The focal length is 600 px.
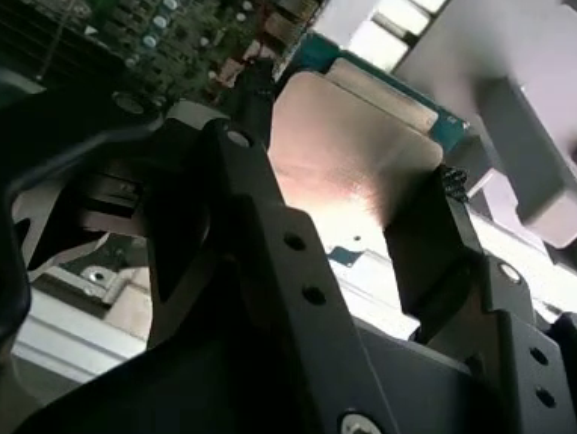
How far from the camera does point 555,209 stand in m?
0.28

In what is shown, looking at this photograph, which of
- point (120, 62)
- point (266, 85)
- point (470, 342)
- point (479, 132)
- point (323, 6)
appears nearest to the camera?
point (470, 342)

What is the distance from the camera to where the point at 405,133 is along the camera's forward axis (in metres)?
0.14

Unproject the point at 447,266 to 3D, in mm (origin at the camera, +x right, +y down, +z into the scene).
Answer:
(34, 11, 128)

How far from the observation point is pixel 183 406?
0.217 ft

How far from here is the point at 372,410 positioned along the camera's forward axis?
0.07 meters

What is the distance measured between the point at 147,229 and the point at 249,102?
3.7 cm

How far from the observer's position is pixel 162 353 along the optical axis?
72 mm

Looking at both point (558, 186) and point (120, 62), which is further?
point (120, 62)

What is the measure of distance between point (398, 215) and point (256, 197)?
2.68 inches

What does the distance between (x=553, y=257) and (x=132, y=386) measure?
0.43 m

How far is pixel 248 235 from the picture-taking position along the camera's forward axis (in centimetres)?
8.5

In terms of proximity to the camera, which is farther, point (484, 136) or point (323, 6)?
point (484, 136)

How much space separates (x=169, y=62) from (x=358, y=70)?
0.28 meters

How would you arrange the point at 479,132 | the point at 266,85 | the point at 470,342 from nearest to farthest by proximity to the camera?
the point at 470,342 → the point at 266,85 → the point at 479,132

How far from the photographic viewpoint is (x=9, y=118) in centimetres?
8.8

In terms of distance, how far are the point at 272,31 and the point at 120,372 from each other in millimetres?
311

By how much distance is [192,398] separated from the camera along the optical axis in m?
0.07

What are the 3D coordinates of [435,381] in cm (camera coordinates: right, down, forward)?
(2.1, 2.3, 8.5)

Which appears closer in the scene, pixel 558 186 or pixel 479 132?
pixel 558 186

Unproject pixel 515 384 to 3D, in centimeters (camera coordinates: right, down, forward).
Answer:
(3.1, 2.3, 8.3)

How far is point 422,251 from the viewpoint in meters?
0.14
